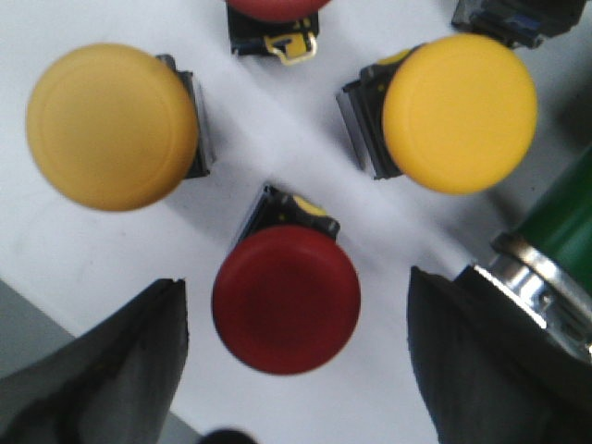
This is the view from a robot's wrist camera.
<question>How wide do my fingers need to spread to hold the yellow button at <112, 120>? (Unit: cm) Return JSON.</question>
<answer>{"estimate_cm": 3.8}</answer>
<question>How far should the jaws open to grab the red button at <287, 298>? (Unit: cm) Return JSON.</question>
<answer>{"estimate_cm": 3.8}</answer>
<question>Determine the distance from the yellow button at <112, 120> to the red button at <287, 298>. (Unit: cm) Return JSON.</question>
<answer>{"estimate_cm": 5.9}</answer>
